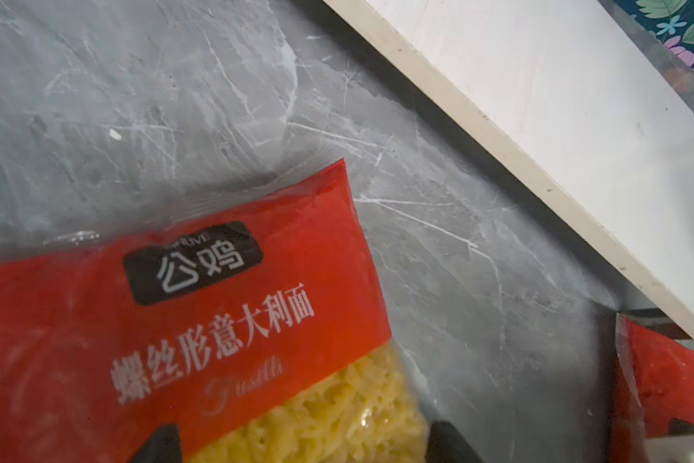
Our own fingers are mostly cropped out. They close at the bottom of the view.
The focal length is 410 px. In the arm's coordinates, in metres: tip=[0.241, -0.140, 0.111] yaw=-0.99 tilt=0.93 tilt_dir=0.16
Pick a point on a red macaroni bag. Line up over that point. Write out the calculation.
Red macaroni bag: pixel (189, 350)
Spot straight below the gripper: (229, 426)
Offset right in the picture ≈ -0.015 m
Offset up in the picture ≈ 0.023 m
Picture right, in the arm's axes = (cos(yaw), sin(yaw)) = (cos(-0.99), sin(-0.99)) = (0.549, -0.836)
Picture up, in the arm's axes = (-sin(yaw), cos(yaw)) = (0.836, 0.549)
Move = offset right × picture right + offset up × picture up = -0.015 × (0.549, -0.836) + 0.023 × (0.836, 0.549) = (0.011, 0.025) m
New position = tip + move = (0.241, -0.140) + (0.011, 0.025) = (0.252, -0.115) m
Distance to move = √(0.011² + 0.025²) = 0.027 m
Lined up already (within 0.02 m)? 0.027 ≥ 0.02, so no
